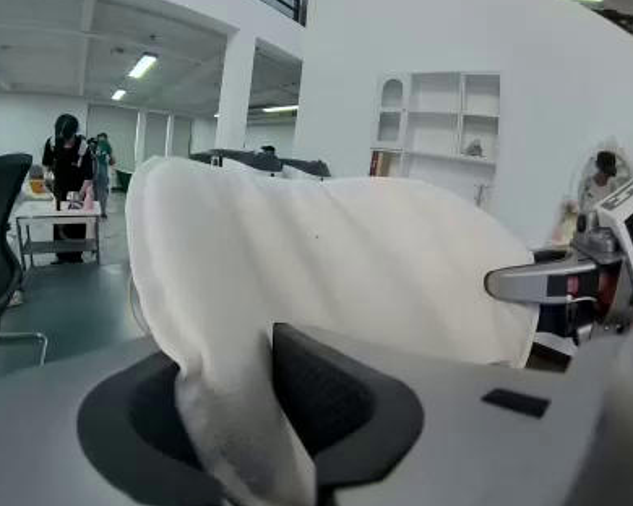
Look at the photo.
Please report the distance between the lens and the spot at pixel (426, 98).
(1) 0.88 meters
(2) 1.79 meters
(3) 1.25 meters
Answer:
(2) 1.79 meters
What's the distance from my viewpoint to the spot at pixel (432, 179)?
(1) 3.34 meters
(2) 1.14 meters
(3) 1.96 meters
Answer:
(3) 1.96 meters
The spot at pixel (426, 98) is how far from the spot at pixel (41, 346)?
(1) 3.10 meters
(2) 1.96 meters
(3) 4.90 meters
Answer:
(1) 3.10 meters
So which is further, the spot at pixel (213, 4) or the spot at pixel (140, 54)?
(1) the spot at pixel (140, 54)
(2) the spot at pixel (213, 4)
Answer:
(1) the spot at pixel (140, 54)
